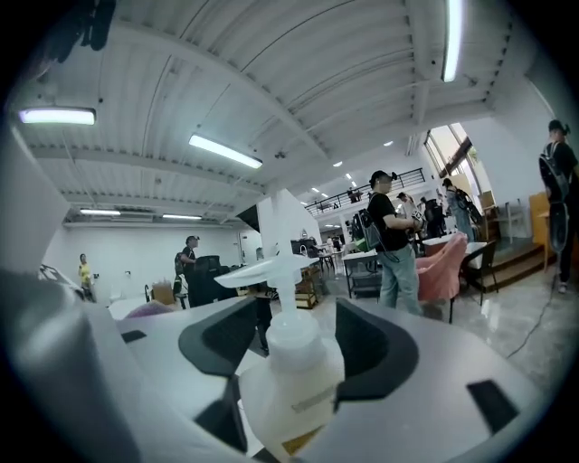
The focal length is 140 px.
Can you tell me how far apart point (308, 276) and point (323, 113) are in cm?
282.4

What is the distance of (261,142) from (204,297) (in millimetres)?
2536

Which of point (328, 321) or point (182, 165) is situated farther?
point (182, 165)

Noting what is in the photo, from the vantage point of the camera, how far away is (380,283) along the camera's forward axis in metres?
2.077

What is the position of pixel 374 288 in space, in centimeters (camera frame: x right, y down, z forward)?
(142.6, 99.6, 209.7)

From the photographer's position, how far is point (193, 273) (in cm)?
129.0

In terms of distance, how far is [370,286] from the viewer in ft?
7.172

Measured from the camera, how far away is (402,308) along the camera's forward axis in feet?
4.643

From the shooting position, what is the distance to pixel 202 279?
1.322m

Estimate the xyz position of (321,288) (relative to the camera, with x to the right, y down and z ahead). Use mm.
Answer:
(619, 1201, 2790)

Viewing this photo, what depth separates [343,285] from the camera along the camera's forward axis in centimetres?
251.8

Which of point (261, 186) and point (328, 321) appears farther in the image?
point (261, 186)

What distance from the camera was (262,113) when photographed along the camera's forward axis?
156.7 cm

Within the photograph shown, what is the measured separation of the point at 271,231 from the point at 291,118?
309.8cm

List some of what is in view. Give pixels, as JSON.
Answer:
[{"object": "soap dispenser", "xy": [289, 381]}]

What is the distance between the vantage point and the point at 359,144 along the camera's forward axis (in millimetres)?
2317

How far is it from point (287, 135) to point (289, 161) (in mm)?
790

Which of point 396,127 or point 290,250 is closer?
point 396,127
